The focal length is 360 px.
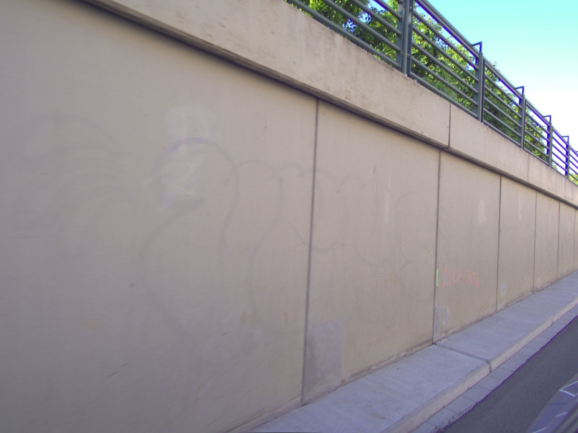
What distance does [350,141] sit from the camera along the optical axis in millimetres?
3006

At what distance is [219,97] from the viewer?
7.17ft

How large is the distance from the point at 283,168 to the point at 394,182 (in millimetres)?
1392

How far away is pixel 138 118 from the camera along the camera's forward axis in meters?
1.87

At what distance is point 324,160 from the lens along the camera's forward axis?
2.83 meters

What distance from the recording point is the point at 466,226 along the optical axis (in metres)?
4.54

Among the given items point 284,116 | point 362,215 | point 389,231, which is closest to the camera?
point 284,116

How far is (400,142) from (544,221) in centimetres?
529

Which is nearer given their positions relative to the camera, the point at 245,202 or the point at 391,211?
the point at 245,202

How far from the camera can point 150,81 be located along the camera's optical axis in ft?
6.27

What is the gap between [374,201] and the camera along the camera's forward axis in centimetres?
324

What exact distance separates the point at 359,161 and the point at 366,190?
0.27m

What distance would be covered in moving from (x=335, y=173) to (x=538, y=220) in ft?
18.3

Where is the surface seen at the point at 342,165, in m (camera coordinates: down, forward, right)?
(-0.41, 2.96, 0.44)

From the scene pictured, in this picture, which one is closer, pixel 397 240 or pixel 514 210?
pixel 397 240

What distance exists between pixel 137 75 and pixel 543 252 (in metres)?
7.78

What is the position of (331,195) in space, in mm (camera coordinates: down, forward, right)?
(-165, 2870, 337)

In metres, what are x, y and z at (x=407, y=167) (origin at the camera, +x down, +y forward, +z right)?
(-0.47, 3.61, 1.19)

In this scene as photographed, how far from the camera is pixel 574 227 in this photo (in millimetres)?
9068

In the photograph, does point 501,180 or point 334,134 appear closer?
point 334,134

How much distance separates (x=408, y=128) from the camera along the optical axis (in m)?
3.53

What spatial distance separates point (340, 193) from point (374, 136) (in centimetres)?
68

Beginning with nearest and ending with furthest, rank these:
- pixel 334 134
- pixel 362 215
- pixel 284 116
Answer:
pixel 284 116, pixel 334 134, pixel 362 215
